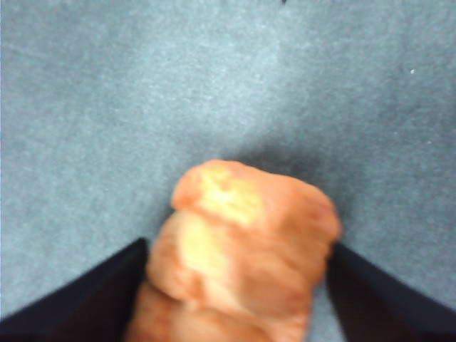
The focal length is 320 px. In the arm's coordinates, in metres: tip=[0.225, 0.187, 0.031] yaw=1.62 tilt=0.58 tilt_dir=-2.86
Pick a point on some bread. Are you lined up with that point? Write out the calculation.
Bread: at (242, 214)
Going straight down, the gripper lands at: (236, 247)
Gap right in the picture ≈ 0.006 m
Gap up in the picture ≈ 0.011 m
Picture right, in the arm's axes = (cos(yaw), sin(yaw)) = (cos(1.62), sin(1.62)) = (-0.049, 0.999)
Picture up, in the arm's axes = (-sin(yaw), cos(yaw)) = (-0.999, -0.049)
Move = gap right · picture right + gap up · picture up = 0.006 · (-0.049, 0.999) + 0.011 · (-0.999, -0.049) = (-0.011, 0.005) m
Goal = tip + move = (0.225, 0.187) + (-0.011, 0.005) = (0.214, 0.192) m
Distance to move = √((-0.011)² + 0.005²) = 0.012 m
Lined up (within 0.02 m)? 0.012 < 0.02, so yes
